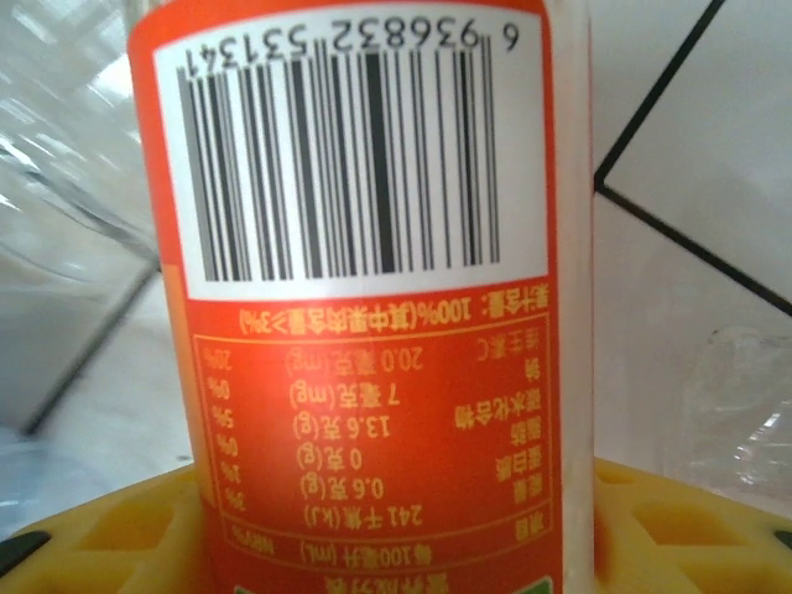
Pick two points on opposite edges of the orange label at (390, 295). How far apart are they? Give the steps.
Physical span ≈ 4.2 cm
Endpoints: (172, 301), (555, 291)
Span in the image = √((555 - 172)² + (301 - 291)²) = 383 px
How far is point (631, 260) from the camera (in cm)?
15.1
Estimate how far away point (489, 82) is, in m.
0.04
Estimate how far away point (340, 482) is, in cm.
4.8
